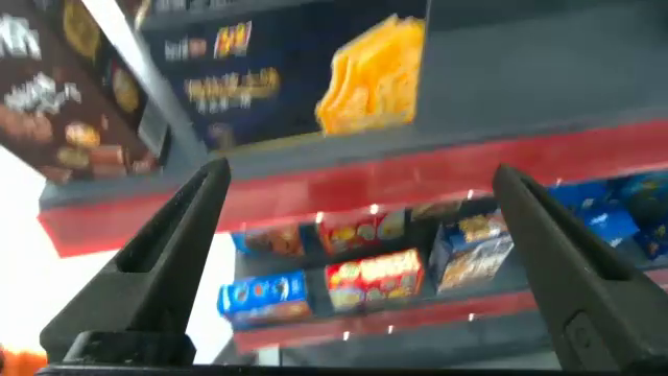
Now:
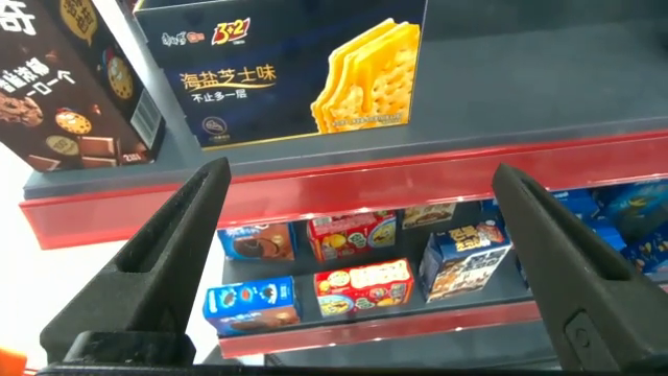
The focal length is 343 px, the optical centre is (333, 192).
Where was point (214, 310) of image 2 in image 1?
[228, 305]
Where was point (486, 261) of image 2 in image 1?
[497, 250]
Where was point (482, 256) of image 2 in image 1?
[492, 245]
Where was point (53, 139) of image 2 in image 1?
[64, 151]
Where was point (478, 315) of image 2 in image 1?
[489, 303]
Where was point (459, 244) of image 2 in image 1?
[468, 235]
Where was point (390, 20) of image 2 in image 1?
[393, 18]
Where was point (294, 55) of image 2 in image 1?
[297, 59]
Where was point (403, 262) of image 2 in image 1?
[413, 253]
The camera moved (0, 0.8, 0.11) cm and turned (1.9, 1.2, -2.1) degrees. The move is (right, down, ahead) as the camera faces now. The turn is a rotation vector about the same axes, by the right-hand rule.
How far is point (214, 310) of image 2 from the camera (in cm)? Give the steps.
Same point in image 1: (228, 305)
Lens distortion: small
Corrected for the turn = (228, 305) rotated by (-1.9, -1.2, 2.1) degrees = (214, 314)
Shift in y = 314 − 310 = 4 px, too small to triangulate
Estimated depth ≈ 46.8 cm
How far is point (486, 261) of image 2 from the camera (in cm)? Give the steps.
Same point in image 1: (497, 250)
Lens distortion: small
Corrected for the turn = (497, 250) rotated by (-1.9, -1.2, 2.1) degrees = (487, 267)
Shift in y = 267 − 261 = 6 px, too small to triangulate
Estimated depth ≈ 46.8 cm
